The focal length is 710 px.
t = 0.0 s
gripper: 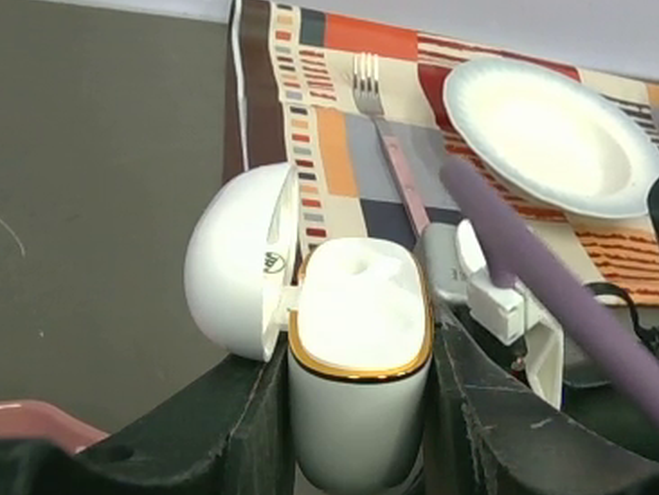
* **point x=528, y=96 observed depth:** 64.3 cm
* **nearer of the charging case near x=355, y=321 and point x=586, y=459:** Point x=586, y=459
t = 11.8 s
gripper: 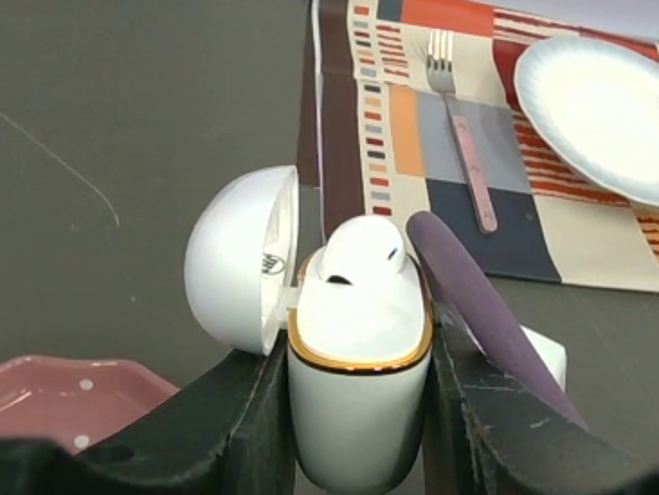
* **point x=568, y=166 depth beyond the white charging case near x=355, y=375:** 48.6 cm
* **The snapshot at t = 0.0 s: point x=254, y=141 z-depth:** 52.7 cm
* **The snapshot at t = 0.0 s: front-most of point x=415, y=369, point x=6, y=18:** Point x=415, y=369
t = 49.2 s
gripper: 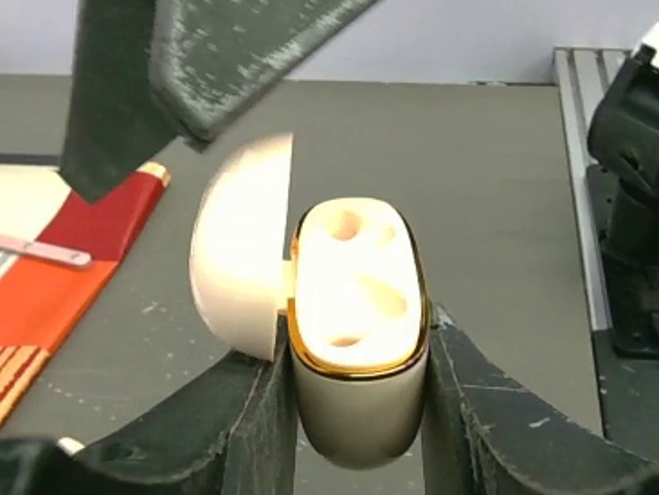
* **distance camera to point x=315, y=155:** 63.8 cm
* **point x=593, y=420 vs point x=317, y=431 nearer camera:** Point x=317, y=431
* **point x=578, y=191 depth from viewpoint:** 57.0 cm
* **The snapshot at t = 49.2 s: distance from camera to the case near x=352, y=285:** 11.8 cm
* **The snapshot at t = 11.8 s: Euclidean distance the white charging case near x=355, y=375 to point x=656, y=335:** 46.5 cm
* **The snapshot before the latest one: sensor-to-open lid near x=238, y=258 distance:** 10.5 cm
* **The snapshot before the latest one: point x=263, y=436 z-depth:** 8.7 cm
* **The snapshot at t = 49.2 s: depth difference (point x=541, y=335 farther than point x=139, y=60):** 27.1 cm
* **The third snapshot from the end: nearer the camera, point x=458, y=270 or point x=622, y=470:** Point x=622, y=470
